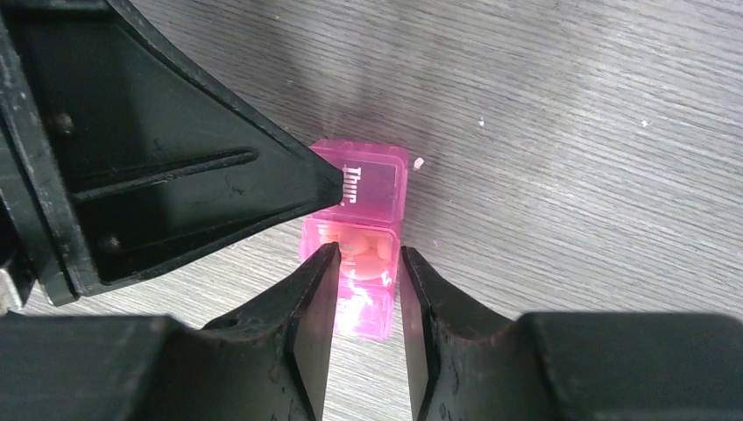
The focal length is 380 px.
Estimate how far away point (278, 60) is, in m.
0.149
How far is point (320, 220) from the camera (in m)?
0.147
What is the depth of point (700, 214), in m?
0.143
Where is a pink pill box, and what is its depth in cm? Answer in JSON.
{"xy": [362, 223], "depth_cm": 14.4}
